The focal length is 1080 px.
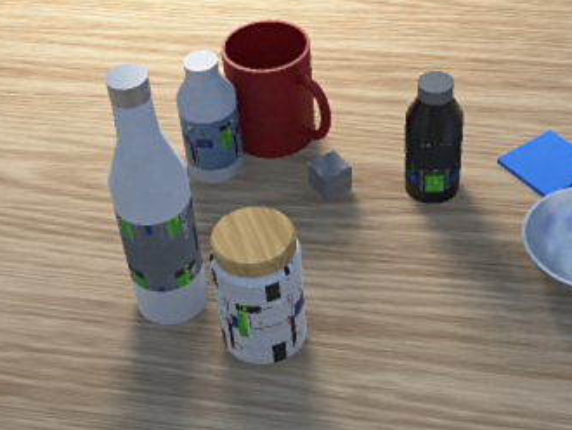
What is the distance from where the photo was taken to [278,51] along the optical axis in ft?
3.384

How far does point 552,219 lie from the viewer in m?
0.918

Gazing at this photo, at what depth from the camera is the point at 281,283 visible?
2.574ft

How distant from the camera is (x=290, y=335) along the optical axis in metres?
0.829

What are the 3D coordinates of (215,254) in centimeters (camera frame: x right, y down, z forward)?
(-5.1, 2.8, 78.0)

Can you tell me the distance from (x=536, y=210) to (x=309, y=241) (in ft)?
0.637

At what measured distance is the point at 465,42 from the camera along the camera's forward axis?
3.725 feet

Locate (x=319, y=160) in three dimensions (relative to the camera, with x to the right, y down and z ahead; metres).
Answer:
(0.030, -0.049, 0.974)

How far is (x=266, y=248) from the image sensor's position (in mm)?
777

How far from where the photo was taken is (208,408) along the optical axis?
821mm

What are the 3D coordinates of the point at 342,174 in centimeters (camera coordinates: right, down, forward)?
(5.0, -3.6, 96.5)

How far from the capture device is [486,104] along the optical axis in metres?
1.059

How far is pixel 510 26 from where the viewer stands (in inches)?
45.27

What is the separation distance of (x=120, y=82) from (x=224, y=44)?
0.860 feet
